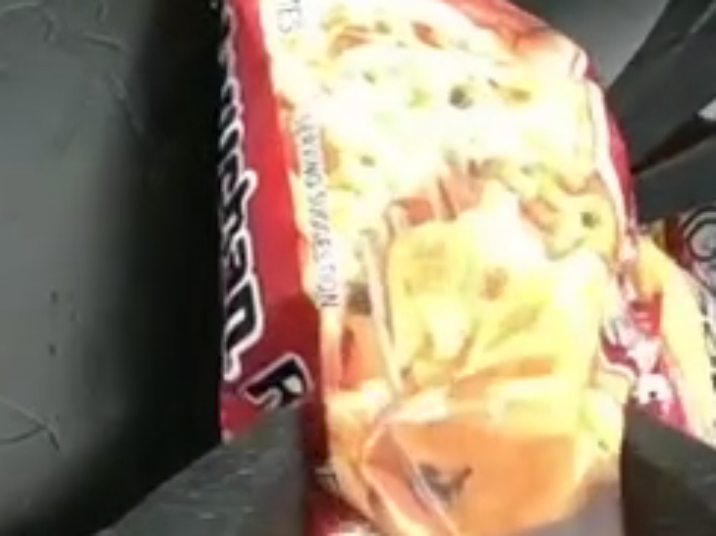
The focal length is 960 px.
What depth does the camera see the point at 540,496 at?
~9.5 centimeters
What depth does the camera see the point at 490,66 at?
~12.5 centimeters
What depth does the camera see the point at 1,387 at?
~10.6 centimeters
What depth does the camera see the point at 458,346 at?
~10.3 centimeters
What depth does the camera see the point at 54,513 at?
~10.6 centimeters
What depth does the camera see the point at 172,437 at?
~11.9 centimeters
